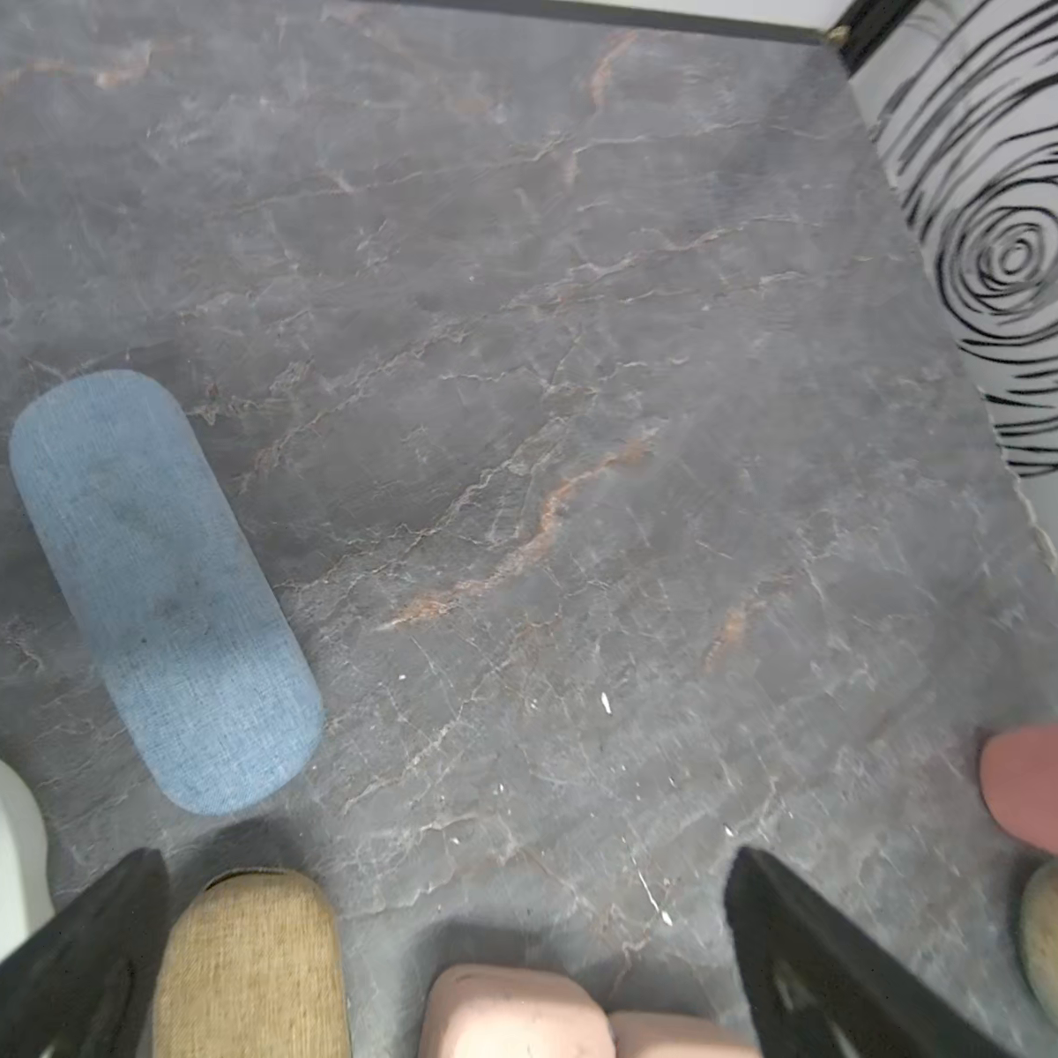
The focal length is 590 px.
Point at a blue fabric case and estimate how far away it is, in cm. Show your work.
Location: (148, 553)
Opposite edges: (63, 385), (266, 796)
Apparent span = √((266 − 63)² + (796 − 385)²) = 458 px
True span ≈ 15.8 cm
Depth = focal length × true span ÷ apparent span = 590 × 15.8 ÷ 458 = 20.4 cm
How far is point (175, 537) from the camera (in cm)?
20.8
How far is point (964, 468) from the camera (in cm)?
38.4
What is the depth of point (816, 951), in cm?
7.2
